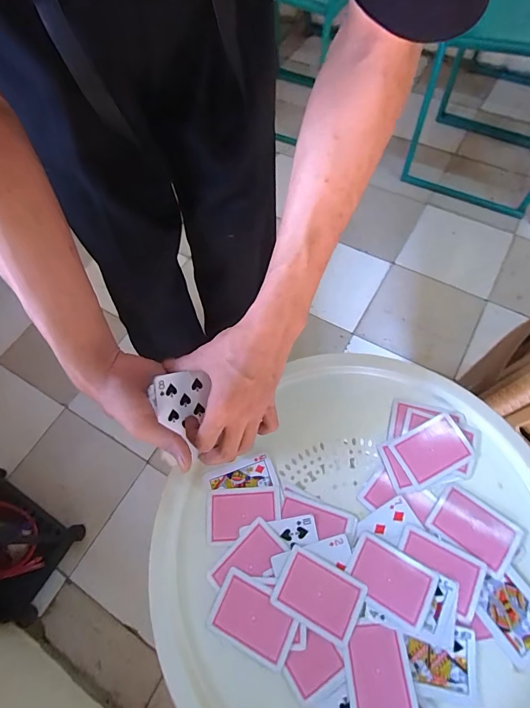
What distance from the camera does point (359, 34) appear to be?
0.278 m

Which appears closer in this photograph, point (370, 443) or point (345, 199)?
point (345, 199)

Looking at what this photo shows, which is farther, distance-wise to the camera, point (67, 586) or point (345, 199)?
point (67, 586)

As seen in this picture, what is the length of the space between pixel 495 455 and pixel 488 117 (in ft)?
5.495

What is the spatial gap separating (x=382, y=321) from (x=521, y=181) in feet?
2.629

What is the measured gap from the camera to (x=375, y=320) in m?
1.114

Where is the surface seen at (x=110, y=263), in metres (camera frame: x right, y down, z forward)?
(-0.218, -0.127, 0.529)

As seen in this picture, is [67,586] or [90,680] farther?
[67,586]

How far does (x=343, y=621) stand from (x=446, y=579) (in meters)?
0.116

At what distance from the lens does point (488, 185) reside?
1322 millimetres

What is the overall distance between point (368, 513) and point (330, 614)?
0.109 meters

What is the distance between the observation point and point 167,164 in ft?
1.584

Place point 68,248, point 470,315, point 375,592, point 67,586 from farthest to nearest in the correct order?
point 470,315 → point 67,586 → point 375,592 → point 68,248

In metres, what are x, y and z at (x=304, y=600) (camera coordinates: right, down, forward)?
(0.041, 0.255, 0.389)

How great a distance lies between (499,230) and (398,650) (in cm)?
133.0

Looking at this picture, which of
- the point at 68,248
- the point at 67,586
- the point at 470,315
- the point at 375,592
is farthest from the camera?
the point at 470,315

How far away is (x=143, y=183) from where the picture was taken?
19.04 inches

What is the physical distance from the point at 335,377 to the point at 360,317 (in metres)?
0.659

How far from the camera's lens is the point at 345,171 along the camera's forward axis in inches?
12.00

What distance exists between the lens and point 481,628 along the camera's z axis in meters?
0.374

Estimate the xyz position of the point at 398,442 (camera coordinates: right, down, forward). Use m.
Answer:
(0.164, 0.109, 0.461)

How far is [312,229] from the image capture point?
0.321m

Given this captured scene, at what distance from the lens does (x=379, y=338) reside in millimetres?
1085
